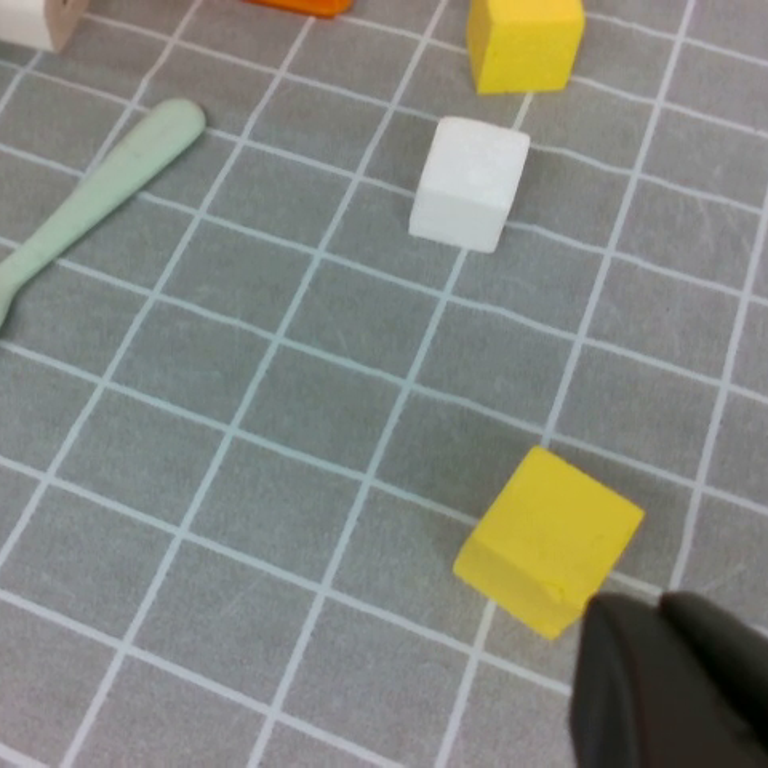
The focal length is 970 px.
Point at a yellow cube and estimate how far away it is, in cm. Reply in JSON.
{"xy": [548, 536], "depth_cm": 26.5}
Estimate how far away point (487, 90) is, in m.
0.38
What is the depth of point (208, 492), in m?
0.31
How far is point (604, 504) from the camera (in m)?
0.27
